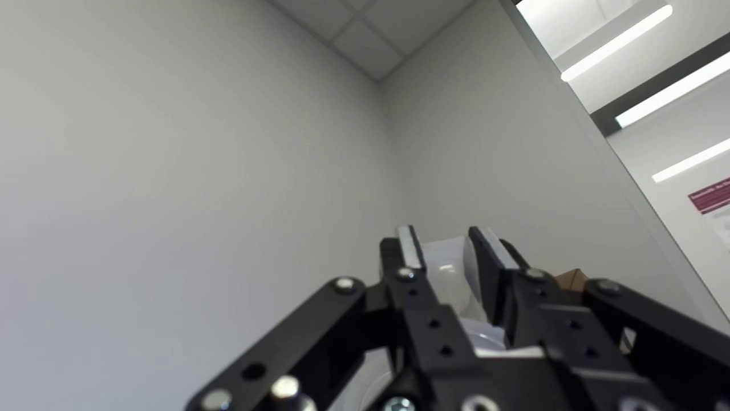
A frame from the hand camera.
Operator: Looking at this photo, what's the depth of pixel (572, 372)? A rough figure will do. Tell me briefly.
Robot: 8cm.
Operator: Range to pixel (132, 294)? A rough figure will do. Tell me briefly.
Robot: Approximately 48cm.
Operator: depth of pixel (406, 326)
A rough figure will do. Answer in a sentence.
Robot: It's about 10cm away.
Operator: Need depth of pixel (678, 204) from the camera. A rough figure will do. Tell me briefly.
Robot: Somewhere near 220cm.
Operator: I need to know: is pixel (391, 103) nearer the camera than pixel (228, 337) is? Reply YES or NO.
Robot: NO
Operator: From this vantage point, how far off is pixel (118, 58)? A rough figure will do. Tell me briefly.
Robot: Approximately 65cm.
